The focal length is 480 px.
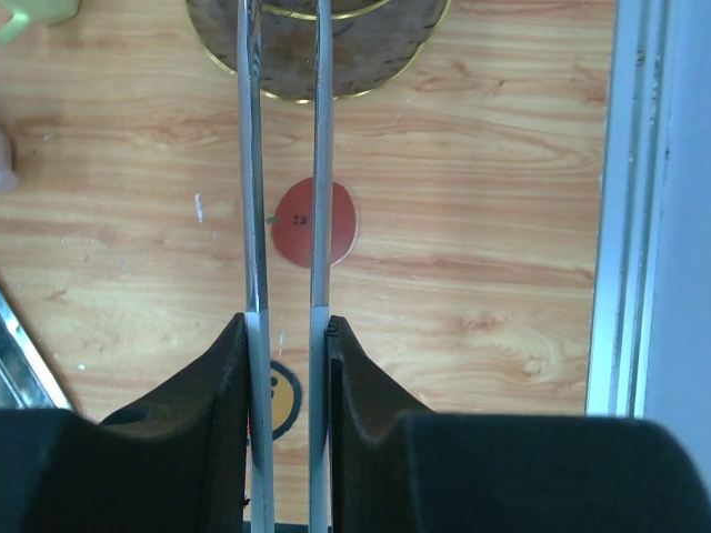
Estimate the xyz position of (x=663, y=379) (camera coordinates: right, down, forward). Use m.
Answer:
(0.296, 0.109, 0.486)

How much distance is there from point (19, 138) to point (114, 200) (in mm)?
107

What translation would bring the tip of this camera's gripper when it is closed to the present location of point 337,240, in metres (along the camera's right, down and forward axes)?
(0.001, -0.043, 0.297)

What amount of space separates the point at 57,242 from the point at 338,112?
29.0cm

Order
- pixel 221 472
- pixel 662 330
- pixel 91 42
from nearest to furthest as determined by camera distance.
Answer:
pixel 221 472 < pixel 91 42 < pixel 662 330

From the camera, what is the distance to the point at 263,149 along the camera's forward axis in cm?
43.7

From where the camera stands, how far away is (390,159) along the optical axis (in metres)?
0.448

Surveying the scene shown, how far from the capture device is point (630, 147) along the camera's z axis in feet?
1.583

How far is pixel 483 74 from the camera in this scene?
0.454 m

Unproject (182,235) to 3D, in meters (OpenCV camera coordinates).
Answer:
(-0.161, -0.029, 0.433)

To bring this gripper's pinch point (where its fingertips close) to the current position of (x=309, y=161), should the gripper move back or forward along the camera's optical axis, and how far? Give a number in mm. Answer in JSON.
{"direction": "forward", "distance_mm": 293}

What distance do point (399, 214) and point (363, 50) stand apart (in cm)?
14.9

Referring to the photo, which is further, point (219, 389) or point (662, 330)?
point (662, 330)

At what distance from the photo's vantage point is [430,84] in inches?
17.70

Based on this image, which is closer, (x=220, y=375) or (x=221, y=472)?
(x=221, y=472)

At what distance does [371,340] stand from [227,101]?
0.853 feet

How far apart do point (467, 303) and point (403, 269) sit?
6.8cm

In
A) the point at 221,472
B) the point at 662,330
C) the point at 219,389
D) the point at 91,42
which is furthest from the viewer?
the point at 662,330

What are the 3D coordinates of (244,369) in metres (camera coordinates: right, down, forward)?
(-0.023, 0.021, 0.096)

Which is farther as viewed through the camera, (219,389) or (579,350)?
(579,350)

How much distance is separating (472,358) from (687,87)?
330mm

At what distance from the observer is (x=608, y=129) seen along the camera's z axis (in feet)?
1.547

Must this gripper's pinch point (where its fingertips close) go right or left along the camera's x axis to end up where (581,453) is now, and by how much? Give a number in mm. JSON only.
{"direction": "right", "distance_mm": 35}

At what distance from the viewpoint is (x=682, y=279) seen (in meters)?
0.474

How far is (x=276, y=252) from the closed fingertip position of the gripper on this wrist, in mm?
300

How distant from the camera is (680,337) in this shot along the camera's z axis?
474 mm

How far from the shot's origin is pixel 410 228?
1.484 ft
